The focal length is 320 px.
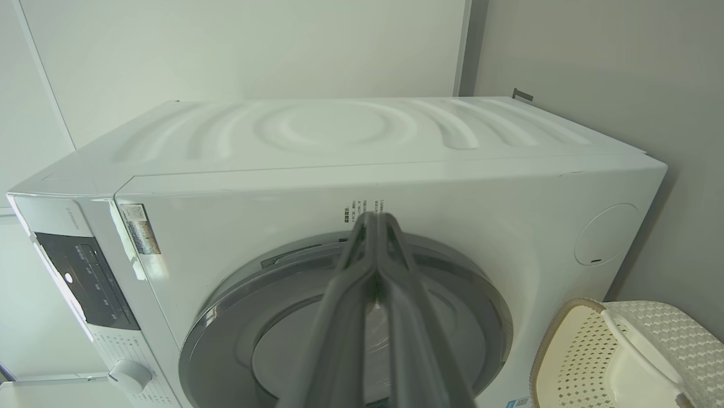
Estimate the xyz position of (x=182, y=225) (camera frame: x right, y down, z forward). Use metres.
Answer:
(-0.180, 0.021, 0.315)

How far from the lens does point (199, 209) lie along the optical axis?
0.310m

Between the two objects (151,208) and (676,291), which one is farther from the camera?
(676,291)

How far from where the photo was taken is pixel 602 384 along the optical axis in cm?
50.5

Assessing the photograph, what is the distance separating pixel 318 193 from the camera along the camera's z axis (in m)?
0.324

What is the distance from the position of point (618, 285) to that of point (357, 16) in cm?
77.9

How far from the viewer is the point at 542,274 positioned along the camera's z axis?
421 millimetres

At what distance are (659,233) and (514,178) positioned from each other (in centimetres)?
27.7

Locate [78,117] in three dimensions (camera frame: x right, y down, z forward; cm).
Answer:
(-72.0, -21.8, 77.2)

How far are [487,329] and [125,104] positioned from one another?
3.057ft

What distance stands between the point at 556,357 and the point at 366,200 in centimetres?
40.4

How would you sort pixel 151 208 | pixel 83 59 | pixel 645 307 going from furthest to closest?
1. pixel 83 59
2. pixel 645 307
3. pixel 151 208

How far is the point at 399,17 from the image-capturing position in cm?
77.5

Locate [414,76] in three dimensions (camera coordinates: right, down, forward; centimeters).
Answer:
(14.0, -34.7, 84.7)

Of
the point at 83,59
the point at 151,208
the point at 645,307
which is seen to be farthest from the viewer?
the point at 83,59

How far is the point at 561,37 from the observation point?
0.612 metres

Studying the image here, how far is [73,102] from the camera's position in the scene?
2.463ft

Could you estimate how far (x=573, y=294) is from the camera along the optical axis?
450 mm

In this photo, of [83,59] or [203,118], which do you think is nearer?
[203,118]

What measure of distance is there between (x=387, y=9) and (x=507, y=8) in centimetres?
31.5

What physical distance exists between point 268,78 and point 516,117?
1.953 ft

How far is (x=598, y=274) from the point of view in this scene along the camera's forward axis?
0.436 metres

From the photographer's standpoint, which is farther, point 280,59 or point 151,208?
point 280,59
